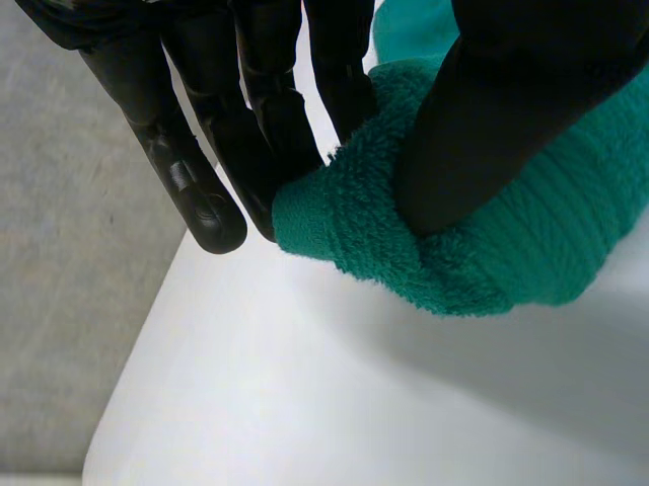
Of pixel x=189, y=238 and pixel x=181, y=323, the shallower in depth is pixel x=181, y=323.
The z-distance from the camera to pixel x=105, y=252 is fifty-five centimetres.
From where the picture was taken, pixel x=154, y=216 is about fifty-eight centimetres away.
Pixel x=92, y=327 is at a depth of fifty-six centimetres.
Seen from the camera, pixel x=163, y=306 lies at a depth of fifty-six centimetres.
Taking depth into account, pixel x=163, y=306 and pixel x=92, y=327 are ten centimetres apart.
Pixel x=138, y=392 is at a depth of fifty-two centimetres.
